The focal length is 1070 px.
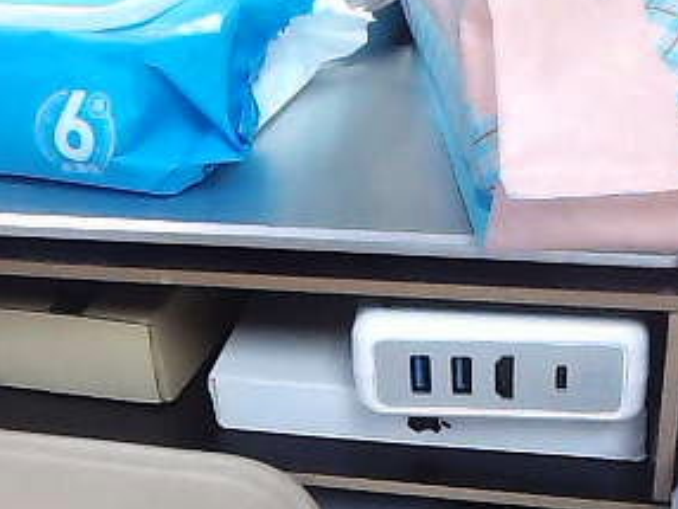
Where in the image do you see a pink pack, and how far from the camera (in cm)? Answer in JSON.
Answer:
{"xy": [653, 29], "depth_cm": 25.3}

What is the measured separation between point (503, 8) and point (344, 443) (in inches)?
5.61

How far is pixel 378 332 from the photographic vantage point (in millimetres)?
290

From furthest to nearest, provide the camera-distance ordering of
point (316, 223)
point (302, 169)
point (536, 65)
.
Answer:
point (302, 169)
point (316, 223)
point (536, 65)

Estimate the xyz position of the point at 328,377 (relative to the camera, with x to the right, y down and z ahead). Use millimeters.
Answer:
(-3, 37, 326)

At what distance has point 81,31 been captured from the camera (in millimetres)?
303

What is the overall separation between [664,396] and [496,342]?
1.80 inches

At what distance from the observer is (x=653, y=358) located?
28.6 cm

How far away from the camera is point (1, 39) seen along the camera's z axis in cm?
30.6

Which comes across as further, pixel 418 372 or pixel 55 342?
pixel 55 342

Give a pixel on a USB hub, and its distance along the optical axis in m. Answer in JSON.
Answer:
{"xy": [499, 365], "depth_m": 0.289}

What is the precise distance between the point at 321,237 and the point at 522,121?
0.068 m

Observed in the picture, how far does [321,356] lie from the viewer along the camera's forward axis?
0.334 m

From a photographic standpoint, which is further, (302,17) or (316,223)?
(302,17)

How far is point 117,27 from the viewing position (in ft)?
1.011

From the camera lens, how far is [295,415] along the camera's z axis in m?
0.331

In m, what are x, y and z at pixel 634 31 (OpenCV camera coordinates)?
(0.068, -0.052, 0.253)

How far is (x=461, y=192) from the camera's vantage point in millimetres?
297
